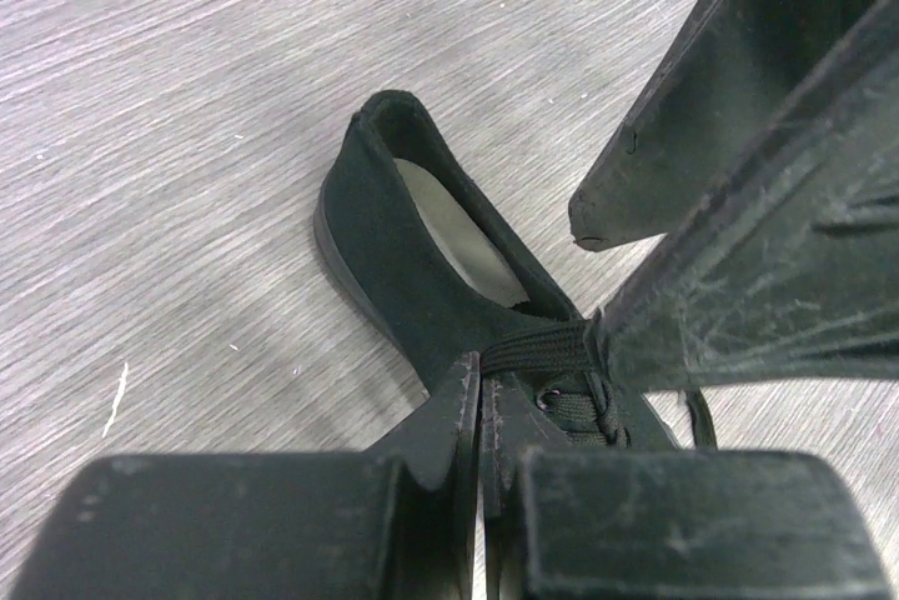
Prompt: Judging by the photo, is the shoe left of the gripper fingertips or right of them?
Response: Left.

Prompt: Hey, if the robot just pushed the gripper straight forward, would it end up more than 3 centimeters off from the pale insole?
Response: No.

